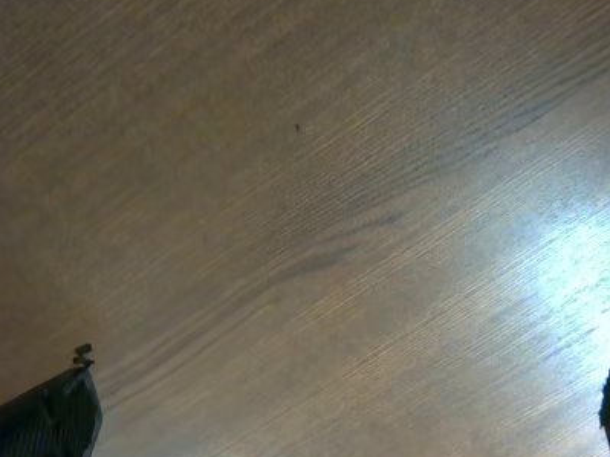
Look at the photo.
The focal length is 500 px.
estimated depth of the spot at (x=190, y=424) = 364 mm
the spot at (x=344, y=278) depth (from camera) = 335 mm
camera-to-spot at (x=141, y=445) distance = 368 mm
